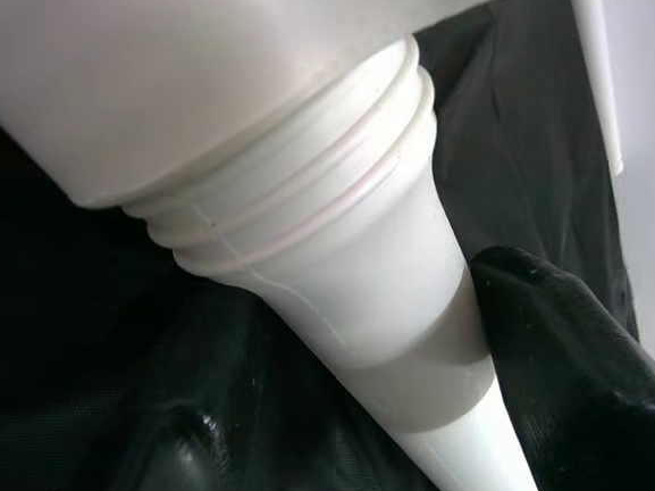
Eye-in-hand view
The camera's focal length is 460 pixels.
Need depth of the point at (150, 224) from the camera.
6.8 centimetres
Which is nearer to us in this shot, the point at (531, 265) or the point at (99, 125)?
The point at (99, 125)
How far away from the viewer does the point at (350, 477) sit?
11.1 centimetres
